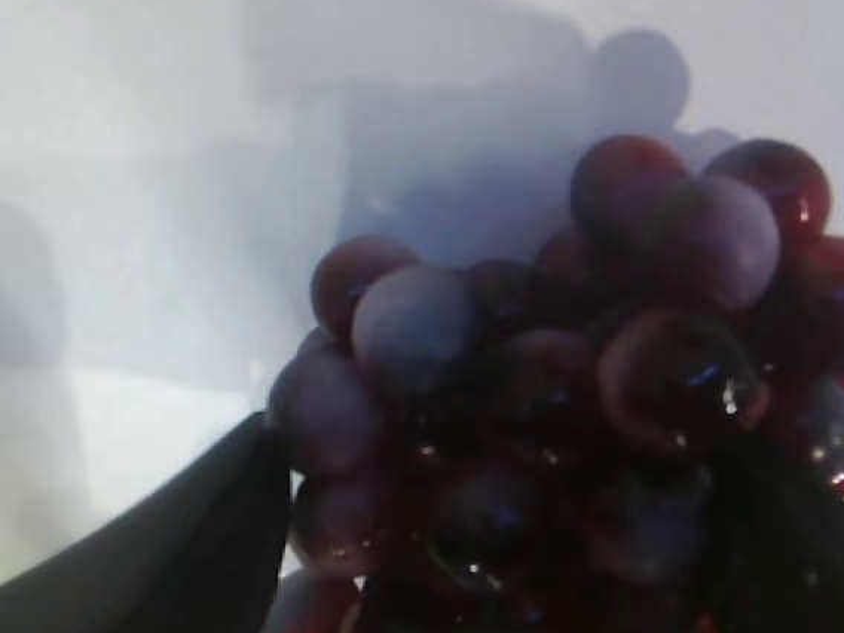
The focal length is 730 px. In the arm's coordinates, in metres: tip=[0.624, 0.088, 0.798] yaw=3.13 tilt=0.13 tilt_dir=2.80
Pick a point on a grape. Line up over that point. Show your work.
Grape: pixel (361, 260)
Spot straight below the gripper: (489, 459)
Error right in the image ≈ -0.019 m
Error up in the image ≈ 0.033 m
Image right, in the arm's axes = (cos(yaw), sin(yaw)) = (cos(3.13), sin(3.13)) = (-1.000, 0.012)
Image up, in the arm's axes = (-sin(yaw), cos(yaw)) = (-0.012, -1.000)
Move = error right × image right + error up × image up = -0.019 × (-1.000, 0.012) + 0.033 × (-0.012, -1.000) = (0.019, -0.033) m
Target = tip + move = (0.624, 0.088) + (0.019, -0.033) = (0.643, 0.055) m
Distance to move = √(0.019² + (-0.033)²) = 0.038 m
Lined up to begin with (within 0.02 m)? 0.038 ≥ 0.02, so no
